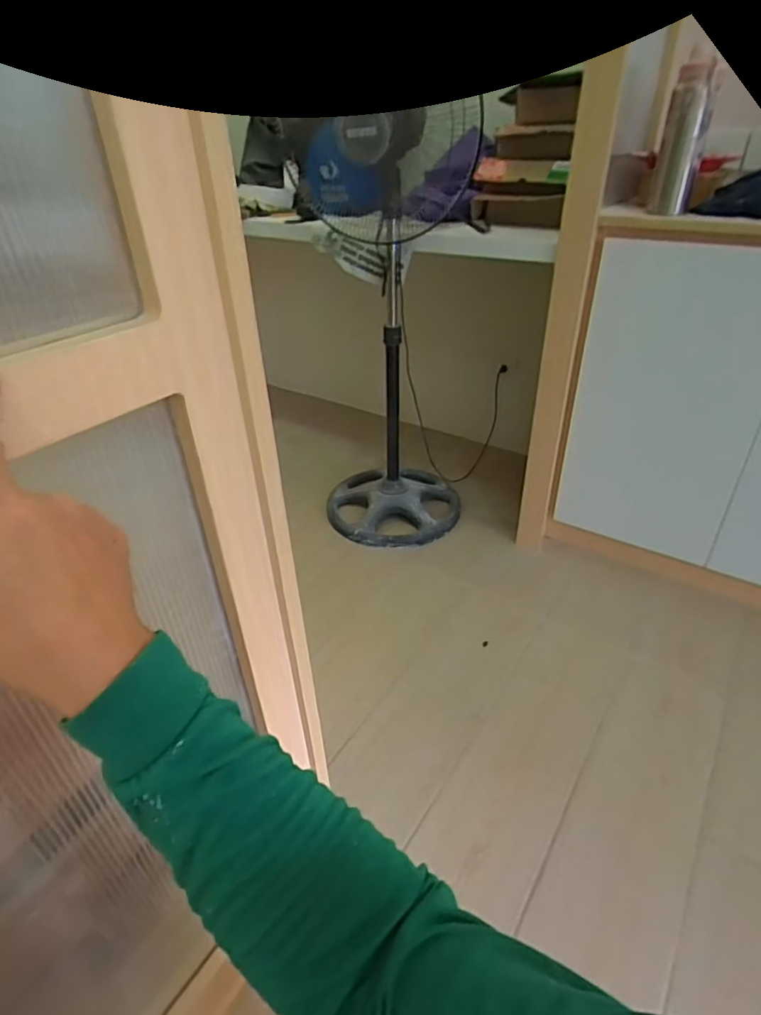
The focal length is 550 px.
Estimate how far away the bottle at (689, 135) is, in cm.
100.3
